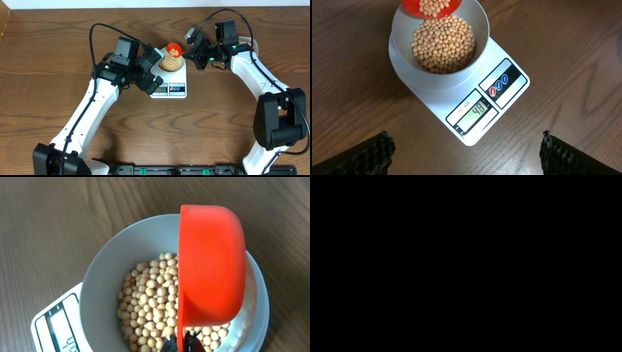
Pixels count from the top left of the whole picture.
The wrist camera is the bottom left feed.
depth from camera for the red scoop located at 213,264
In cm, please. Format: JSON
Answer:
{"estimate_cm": 9.0}
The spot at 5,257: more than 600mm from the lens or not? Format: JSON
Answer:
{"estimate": false}
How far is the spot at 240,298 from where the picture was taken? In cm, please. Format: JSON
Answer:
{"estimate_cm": 9.1}
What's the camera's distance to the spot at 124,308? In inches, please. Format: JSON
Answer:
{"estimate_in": 7.7}
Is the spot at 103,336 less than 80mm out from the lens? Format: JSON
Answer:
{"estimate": false}
